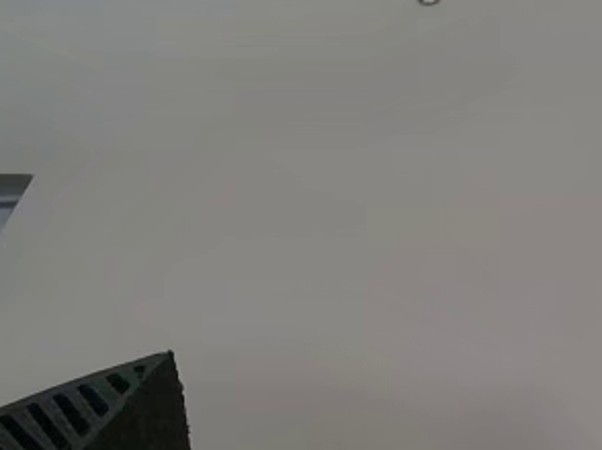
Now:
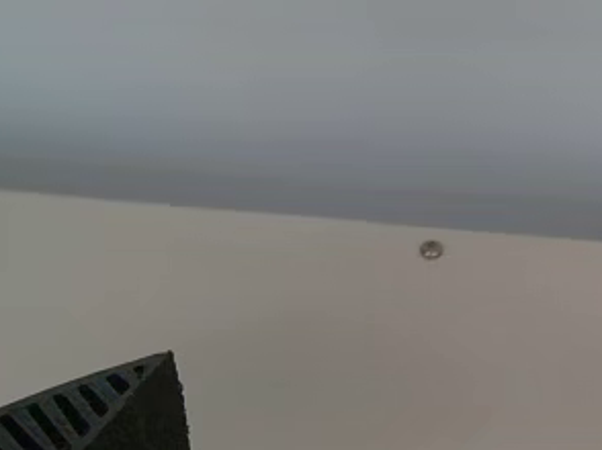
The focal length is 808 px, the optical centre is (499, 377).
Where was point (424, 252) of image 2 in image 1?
[422, 0]
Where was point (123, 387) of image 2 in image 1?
on the gripper
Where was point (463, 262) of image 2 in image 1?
[456, 6]
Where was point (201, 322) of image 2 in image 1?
[219, 57]
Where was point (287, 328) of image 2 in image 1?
[301, 55]
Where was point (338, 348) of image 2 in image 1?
[351, 66]
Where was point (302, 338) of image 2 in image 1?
[316, 61]
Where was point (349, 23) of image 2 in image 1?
out of view
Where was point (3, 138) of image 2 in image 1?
out of view
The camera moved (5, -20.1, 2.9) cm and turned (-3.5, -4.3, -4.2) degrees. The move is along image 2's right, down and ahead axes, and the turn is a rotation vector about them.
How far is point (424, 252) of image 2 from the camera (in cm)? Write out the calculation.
Same point in image 1: (422, 0)
Lens distortion: small
Corrected for the turn = (422, 0) rotated by (3.5, 4.3, 4.2) degrees = (512, -63)
Parallax in y = -63 - 252 = -315 px
Pixels from centre = -63 - 377 = -440 px
Depth = (focal length * move down - pixels from centre * move ahead) / parallax = (808 * (-20.1) - (-440) * 2.9) / (-315) = (-16240.8 - (-1276)) / (-315) = -14964.8 / (-315) = 47.5 cm
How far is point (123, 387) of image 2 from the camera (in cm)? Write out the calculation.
Same point in image 1: it moves with the camera, so can't triangulate
Estimated depth: about 11.0 cm
